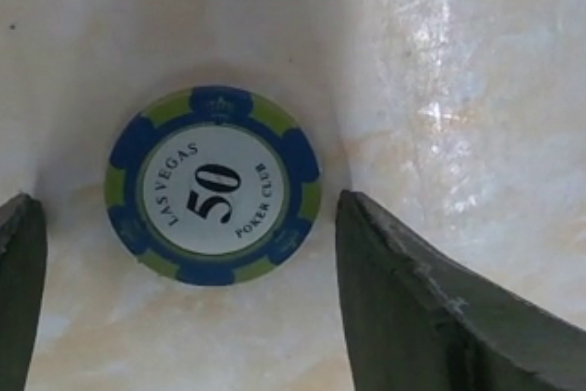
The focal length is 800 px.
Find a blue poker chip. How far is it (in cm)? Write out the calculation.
Position in the image: (214, 166)
Endpoints: (105, 185), (319, 185)
Span in pixels = 319 - 105 = 214 px
True span ≈ 4.0 cm
Depth = focal length × true span / span in pixels = 800 × 4.0 / 214 = 15.0 cm
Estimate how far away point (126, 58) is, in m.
0.14
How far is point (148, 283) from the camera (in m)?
0.16
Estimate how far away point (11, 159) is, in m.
0.15
